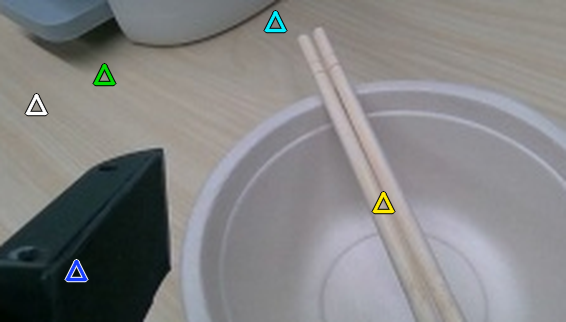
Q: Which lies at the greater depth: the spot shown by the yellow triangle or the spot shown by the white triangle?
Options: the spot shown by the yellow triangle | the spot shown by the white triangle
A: the spot shown by the white triangle
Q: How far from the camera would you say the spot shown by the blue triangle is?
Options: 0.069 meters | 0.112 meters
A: 0.069 meters
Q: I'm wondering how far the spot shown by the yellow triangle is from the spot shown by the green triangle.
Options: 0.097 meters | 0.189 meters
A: 0.189 meters
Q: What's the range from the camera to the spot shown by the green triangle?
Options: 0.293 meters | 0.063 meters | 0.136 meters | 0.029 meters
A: 0.293 meters
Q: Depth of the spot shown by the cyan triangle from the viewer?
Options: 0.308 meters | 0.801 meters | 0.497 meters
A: 0.308 meters
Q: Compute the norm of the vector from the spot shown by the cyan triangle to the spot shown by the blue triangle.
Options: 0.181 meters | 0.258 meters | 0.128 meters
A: 0.258 meters
